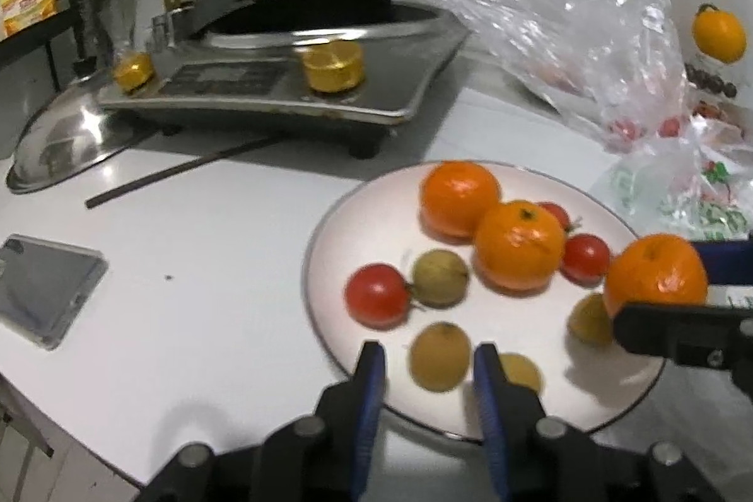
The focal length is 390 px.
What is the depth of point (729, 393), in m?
0.155
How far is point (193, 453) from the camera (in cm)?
6.5
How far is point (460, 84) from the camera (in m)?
0.458
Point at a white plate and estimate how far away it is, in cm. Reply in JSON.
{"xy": [590, 387], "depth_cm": 15.3}
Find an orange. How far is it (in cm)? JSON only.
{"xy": [516, 242], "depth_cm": 17.1}
